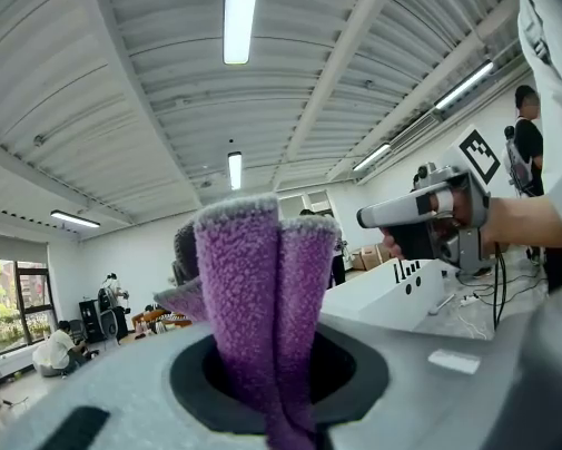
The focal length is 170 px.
How far back from the lens is pixel (331,120)? I need it in metres. Reply in plain English.

It's about 2.48m away.

What's the distance to pixel (212,86) from the camera position? I need it in metres. Reply in plain English.

It's about 1.35m away.

Does pixel (339,302) fall at a range of less than 0.84m from the camera?

No

Check if pixel (267,143) is closer to camera than pixel (402,182).

Yes

Tell me the distance from the viewpoint to pixel (118,177). I need it in metres. Reply in plain English.

Estimated at 1.96m.

How far off is pixel (278,152) from whoever took this picture? I need it in metres. Reply in plain English.

Depth: 3.02m.

